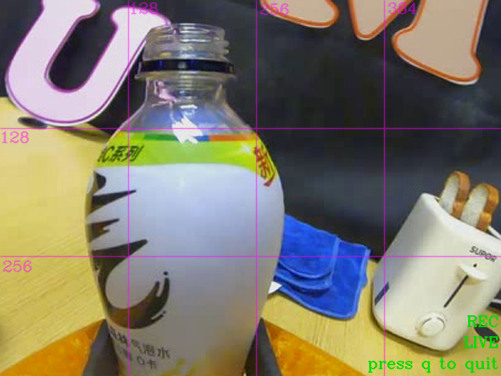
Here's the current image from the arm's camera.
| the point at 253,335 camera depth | 12.8 centimeters. |
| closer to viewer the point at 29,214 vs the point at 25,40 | The point at 29,214. |
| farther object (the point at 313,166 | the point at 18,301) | The point at 313,166. |
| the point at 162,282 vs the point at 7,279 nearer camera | The point at 162,282. |
